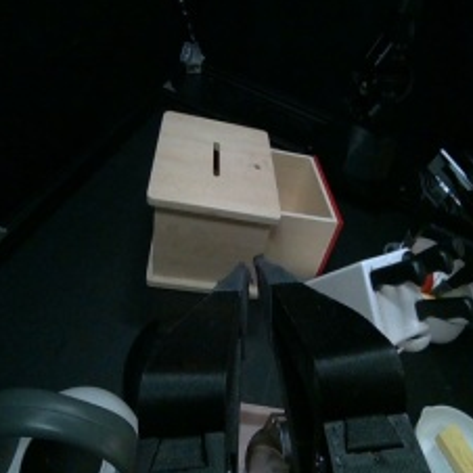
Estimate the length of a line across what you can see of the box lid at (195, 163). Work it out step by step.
True span ≈ 13.2 cm
Edge pixels: (154, 157), (272, 176)
Span in pixels = √((272 − 154)² + (176 − 157)²) = 120 px
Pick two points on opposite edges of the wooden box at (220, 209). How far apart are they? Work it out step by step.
True span ≈ 13.3 cm
Edge pixels: (146, 195), (278, 221)
Span in pixels = √((278 − 146)² + (221 − 195)²) = 135 px
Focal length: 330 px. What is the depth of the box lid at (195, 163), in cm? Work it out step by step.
Distance from the camera = focal length × true span / span in pixels = 330 × 13.2 / 120 = 36.3 cm
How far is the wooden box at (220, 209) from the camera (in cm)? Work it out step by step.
Distance from the camera = focal length × true span / span in pixels = 330 × 13.3 / 135 = 32.5 cm
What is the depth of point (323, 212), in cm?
41.1
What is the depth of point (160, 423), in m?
0.07
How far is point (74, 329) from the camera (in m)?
0.35
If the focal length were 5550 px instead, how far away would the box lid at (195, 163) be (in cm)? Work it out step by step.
Distance from the camera = focal length × true span / span in pixels = 5550 × 13.2 / 120 = 610.5 cm
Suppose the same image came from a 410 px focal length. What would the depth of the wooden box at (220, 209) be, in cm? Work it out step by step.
Distance from the camera = focal length × true span / span in pixels = 410 × 13.3 / 135 = 40.4 cm
